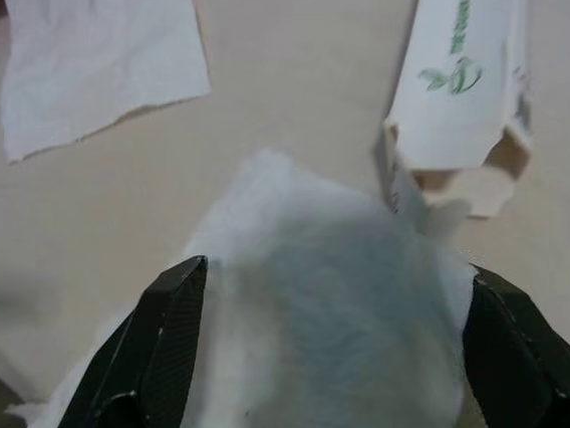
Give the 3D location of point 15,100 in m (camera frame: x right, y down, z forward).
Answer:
(-0.122, -0.051, 0.187)

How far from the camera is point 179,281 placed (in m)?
0.092

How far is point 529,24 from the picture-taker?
15.0 cm

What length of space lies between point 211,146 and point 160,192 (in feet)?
0.084

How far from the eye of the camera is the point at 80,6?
0.203m

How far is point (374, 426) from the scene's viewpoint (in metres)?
0.098

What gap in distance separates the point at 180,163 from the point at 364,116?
0.070m

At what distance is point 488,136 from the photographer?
0.348ft

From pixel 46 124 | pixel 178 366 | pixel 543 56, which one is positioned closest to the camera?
pixel 178 366

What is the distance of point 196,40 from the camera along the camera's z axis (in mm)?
179

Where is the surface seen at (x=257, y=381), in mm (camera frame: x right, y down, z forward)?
(-7, 45, 110)

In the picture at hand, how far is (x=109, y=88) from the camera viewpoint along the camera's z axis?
0.584 feet

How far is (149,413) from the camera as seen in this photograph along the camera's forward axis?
6.8 cm

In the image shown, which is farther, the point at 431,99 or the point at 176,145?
the point at 176,145

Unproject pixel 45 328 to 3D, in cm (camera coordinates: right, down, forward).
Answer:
(-7.8, 3.7, 13.4)

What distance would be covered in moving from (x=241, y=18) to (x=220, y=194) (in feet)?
0.288

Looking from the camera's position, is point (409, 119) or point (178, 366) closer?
point (178, 366)

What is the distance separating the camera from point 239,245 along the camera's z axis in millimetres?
131

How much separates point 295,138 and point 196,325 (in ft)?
0.254

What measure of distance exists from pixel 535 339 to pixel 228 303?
79mm

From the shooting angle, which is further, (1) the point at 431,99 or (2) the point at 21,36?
(2) the point at 21,36

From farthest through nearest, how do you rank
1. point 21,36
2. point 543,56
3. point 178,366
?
point 21,36
point 543,56
point 178,366

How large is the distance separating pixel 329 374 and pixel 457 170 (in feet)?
0.206
